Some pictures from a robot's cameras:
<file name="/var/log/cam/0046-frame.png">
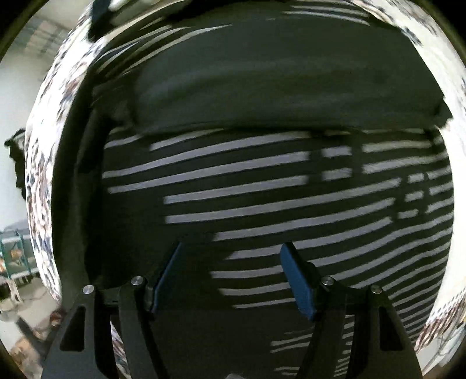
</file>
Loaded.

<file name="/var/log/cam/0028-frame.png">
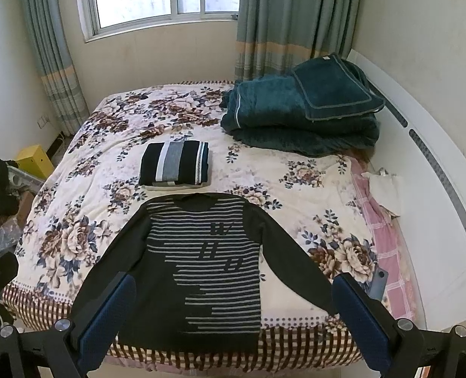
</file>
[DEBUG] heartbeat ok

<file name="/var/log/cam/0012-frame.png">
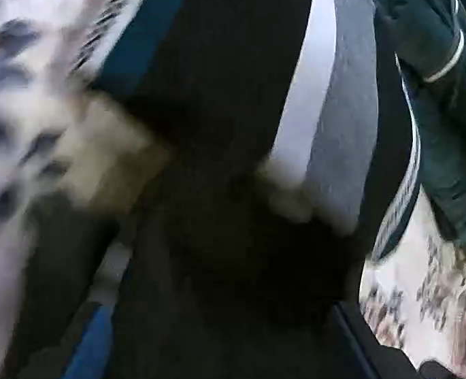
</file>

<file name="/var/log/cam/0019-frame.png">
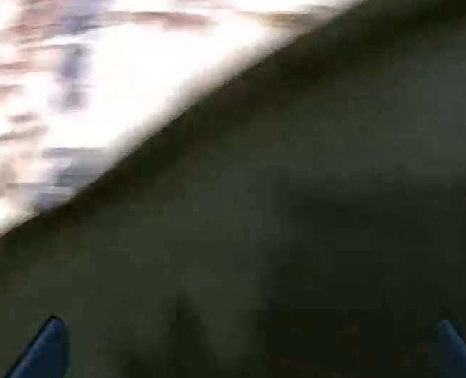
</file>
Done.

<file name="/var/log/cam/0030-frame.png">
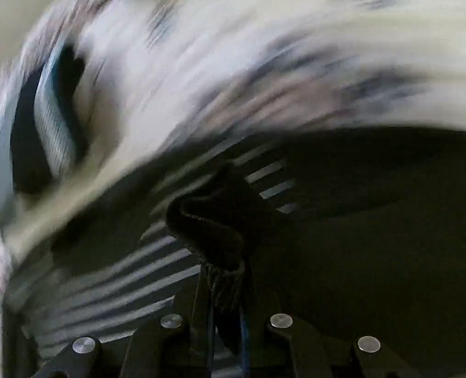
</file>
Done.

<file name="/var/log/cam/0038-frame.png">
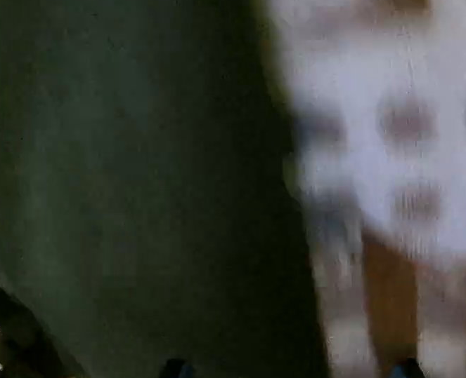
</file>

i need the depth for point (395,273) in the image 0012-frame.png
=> 0.519 m
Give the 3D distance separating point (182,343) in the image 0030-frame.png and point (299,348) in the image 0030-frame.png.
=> 0.031 m
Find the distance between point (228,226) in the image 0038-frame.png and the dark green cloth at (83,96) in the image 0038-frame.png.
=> 0.061 m
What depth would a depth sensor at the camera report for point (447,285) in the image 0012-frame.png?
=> 0.718 m
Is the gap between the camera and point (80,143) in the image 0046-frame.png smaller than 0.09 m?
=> No
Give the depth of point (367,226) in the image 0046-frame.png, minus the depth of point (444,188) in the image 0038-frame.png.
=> 0.041 m
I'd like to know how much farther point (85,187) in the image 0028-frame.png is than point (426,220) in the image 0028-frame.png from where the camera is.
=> 0.210 m
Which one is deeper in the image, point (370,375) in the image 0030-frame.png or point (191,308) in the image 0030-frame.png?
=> Point (191,308) in the image 0030-frame.png
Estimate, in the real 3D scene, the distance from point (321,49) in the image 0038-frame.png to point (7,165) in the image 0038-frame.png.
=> 0.138 m
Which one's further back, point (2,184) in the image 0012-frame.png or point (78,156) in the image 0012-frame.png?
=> Point (78,156) in the image 0012-frame.png
